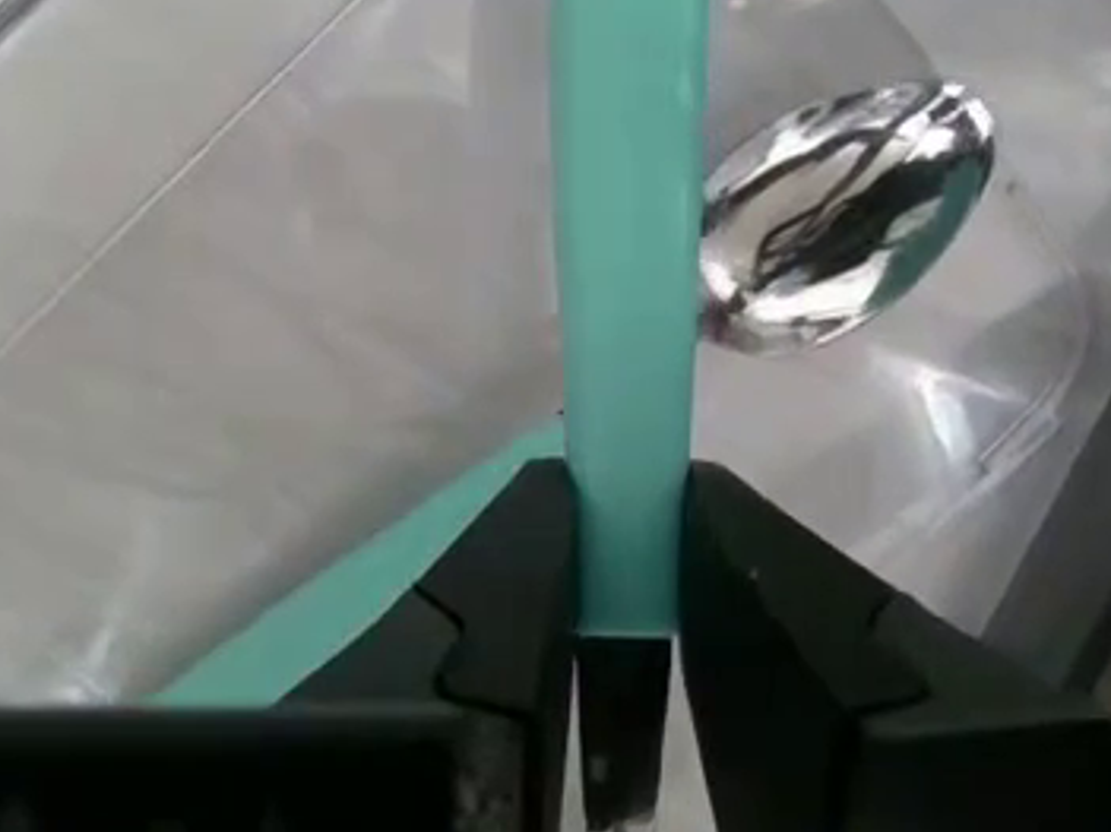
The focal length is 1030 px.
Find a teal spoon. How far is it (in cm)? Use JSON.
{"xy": [631, 137], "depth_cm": 8.8}
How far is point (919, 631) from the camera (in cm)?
6.8
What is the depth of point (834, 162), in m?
0.167
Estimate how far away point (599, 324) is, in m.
0.091
